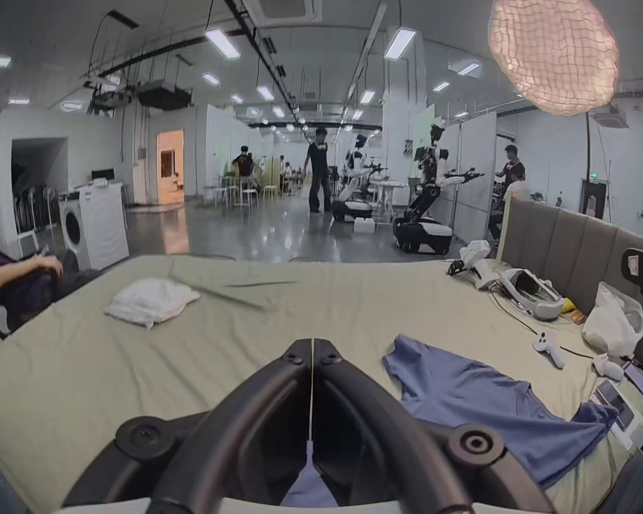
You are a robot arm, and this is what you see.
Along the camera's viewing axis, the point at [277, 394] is 7.5 centimetres out.
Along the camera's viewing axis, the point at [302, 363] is 9.5 centimetres out.
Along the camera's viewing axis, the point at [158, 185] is 594.2 centimetres out.
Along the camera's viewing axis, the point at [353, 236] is 337.3 centimetres out.
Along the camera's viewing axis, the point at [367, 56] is 468.4 centimetres out.
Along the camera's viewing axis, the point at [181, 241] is 298.3 centimetres out.
